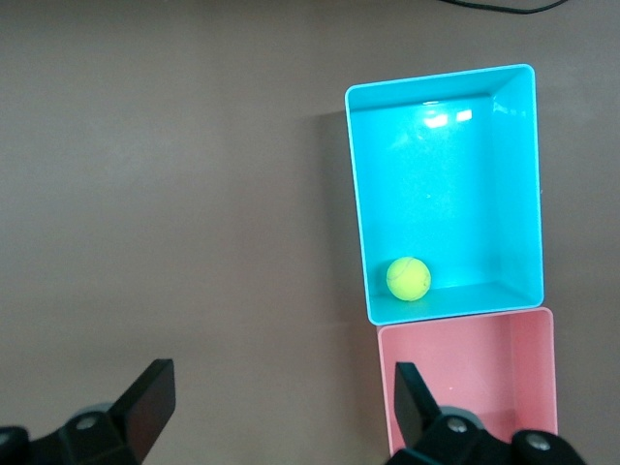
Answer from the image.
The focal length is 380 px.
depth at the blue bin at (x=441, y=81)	0.486 m
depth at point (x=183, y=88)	0.575 m
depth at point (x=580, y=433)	0.625 m
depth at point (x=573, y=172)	0.575 m
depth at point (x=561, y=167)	0.575 m
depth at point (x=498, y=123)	0.557 m
